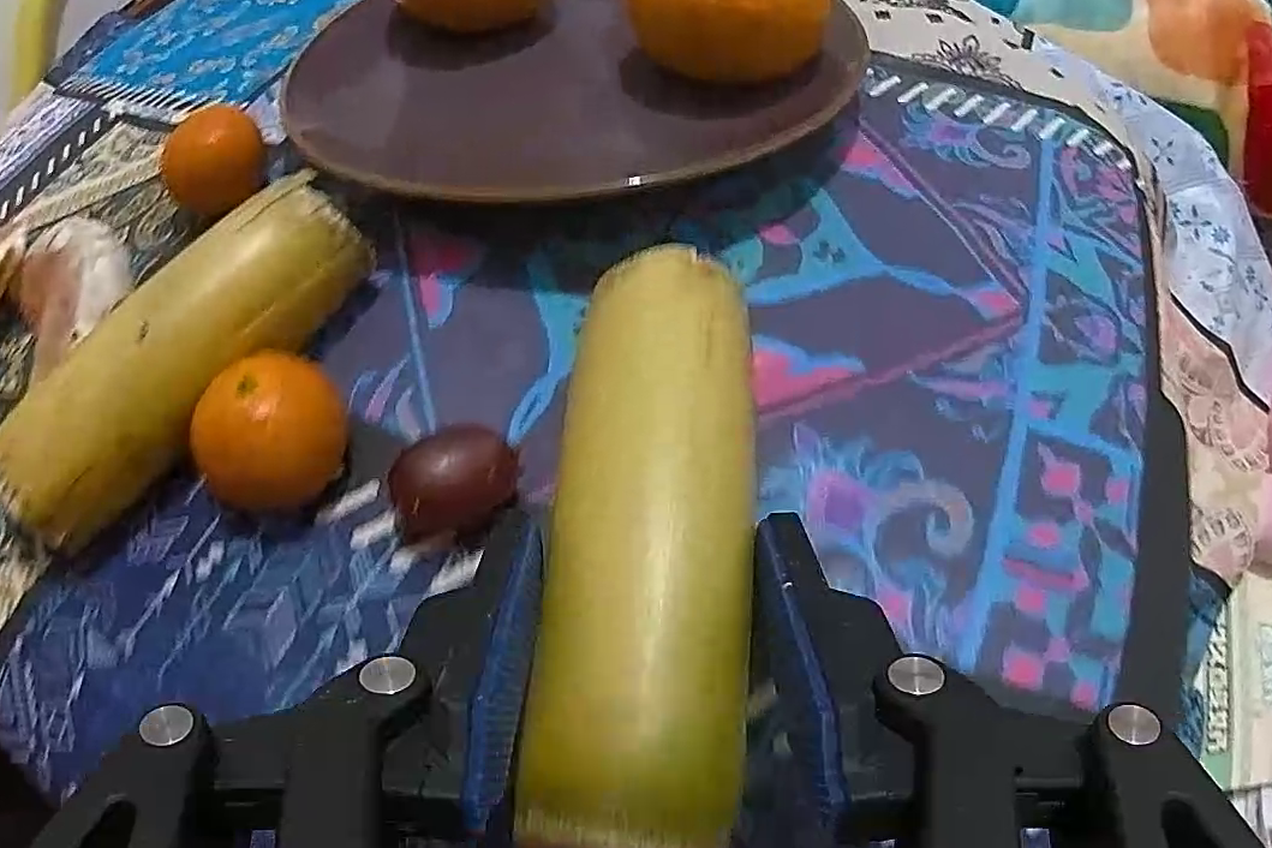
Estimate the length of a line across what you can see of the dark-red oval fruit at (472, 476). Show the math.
Real size ≈ 2.6 cm
Endpoints: (394, 507), (518, 459)
Apparent size = √((518 − 394)² + (507 − 459)²) = 133 px
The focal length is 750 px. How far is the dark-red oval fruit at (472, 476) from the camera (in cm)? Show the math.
Distance from the camera = focal length × real size ÷ apparent size = 750 × 2.6 ÷ 133 = 14.7 cm
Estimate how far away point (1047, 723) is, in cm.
6.9
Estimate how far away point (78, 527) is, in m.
0.124
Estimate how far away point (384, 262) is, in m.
0.190
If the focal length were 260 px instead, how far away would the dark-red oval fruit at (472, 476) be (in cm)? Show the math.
Distance from the camera = focal length × real size ÷ apparent size = 260 × 2.6 ÷ 133 = 5.1 cm
